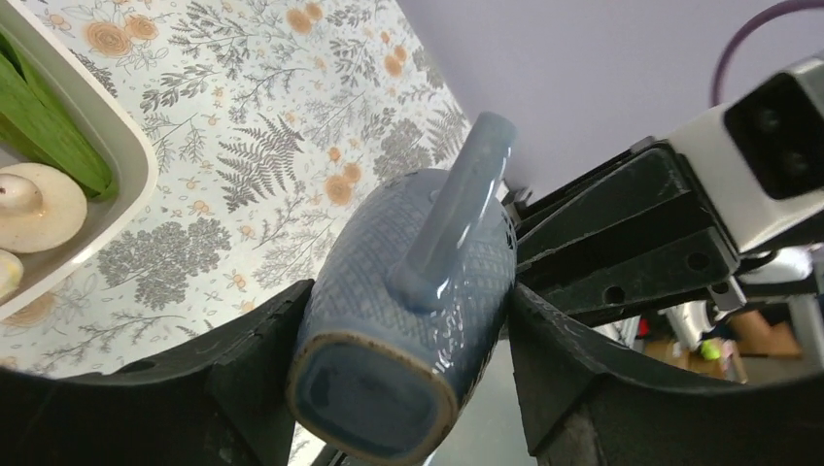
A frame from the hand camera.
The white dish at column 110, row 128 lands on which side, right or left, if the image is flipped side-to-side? Right
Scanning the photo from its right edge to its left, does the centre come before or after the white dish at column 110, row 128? Before
